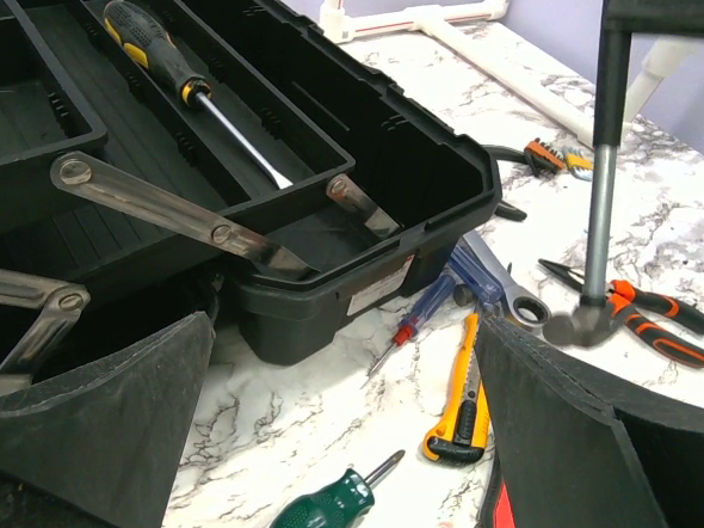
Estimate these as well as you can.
dist the green screwdriver located at (327, 515) to the blue-and-red screwdriver located at (427, 304) (meters)? The distance is about 0.180 metres.
dist the hammer located at (601, 169) to the point at (538, 276) (meters)? The distance is about 0.176 metres.
dist the yellow utility knife located at (462, 398) to the point at (683, 97) (meters)? The distance is about 0.623 metres.
dist the point at (47, 355) to the point at (617, 186) (meters)? The distance is about 0.585 metres.
dist the point at (677, 75) to the point at (143, 305) (meters)? The distance is about 0.769 metres.
